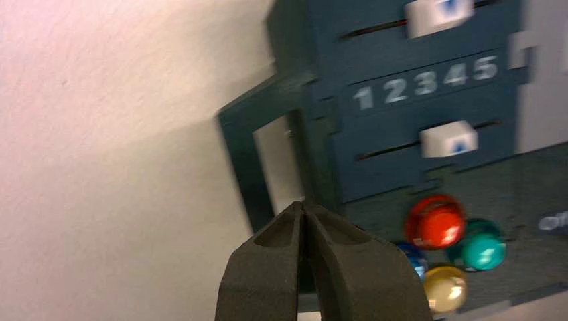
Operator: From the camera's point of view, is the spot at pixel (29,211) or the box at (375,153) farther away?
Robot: The spot at pixel (29,211)
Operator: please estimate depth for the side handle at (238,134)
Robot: ~13.1 centimetres
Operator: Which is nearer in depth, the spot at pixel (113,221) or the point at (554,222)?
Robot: The point at (554,222)
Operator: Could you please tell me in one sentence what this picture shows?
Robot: A dark gripper reaches in from the bottom edge toward a dark panel with white sliders, printed digits, a side handle and a cluster of coloured round buttons, all resting on a pale surface.
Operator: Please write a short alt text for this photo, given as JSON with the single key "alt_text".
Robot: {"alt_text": "Close view past a dark gripper of a dark control panel with sliders and colourful round buttons on a pale surface"}
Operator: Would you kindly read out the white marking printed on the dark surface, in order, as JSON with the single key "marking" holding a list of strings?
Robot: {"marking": ["1", "2", "3", "4", "5"]}
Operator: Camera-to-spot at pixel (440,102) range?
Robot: ~13.9 centimetres
